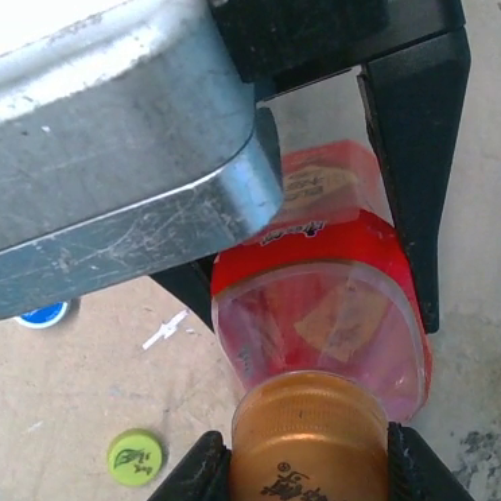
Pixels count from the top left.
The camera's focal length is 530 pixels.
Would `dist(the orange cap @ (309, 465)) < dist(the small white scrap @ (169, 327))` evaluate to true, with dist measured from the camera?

yes

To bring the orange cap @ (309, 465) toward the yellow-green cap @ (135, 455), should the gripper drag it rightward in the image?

no

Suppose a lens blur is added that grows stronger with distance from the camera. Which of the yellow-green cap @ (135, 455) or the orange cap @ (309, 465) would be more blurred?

the yellow-green cap

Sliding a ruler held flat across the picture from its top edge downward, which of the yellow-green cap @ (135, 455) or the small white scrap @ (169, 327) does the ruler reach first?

the small white scrap

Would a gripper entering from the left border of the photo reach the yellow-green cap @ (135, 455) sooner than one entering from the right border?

yes

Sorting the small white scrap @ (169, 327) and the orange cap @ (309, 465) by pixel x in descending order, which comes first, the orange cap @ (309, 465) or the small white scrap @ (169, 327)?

the orange cap

